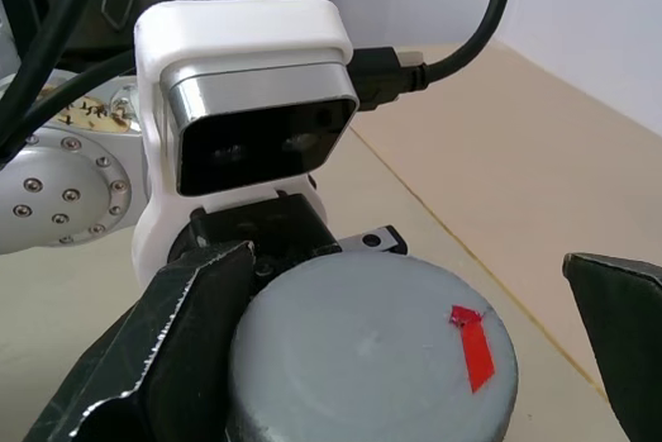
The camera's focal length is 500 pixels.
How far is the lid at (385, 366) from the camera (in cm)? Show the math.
Physical span ≈ 4.6 cm
Opposite edges: (234, 341), (515, 388)
Span in pixels = √((515 − 234)² + (388 − 341)²) = 285 px
Depth = focal length × physical span ÷ span in pixels = 500 × 4.6 ÷ 285 = 8.1 cm
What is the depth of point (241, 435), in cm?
7.4
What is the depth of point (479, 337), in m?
0.09
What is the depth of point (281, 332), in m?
0.08
